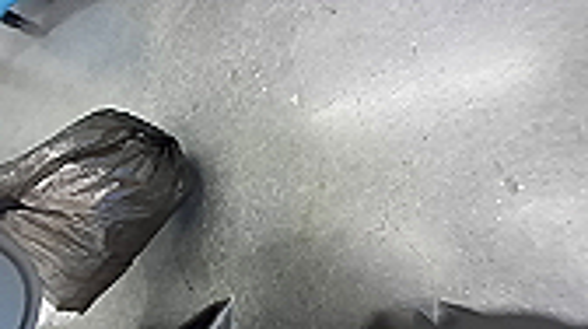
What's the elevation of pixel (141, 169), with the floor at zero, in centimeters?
Its height is 17.6 centimetres.
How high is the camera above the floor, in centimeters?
It's 48.1 centimetres up.
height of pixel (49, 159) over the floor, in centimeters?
It's 26.6 centimetres up.
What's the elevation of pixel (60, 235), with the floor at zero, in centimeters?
Its height is 23.1 centimetres.
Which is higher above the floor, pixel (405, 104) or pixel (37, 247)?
Pixel (37, 247) is higher.
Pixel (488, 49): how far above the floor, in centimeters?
It's 0.0 centimetres up.
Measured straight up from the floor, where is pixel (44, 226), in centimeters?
It's 24.8 centimetres up.
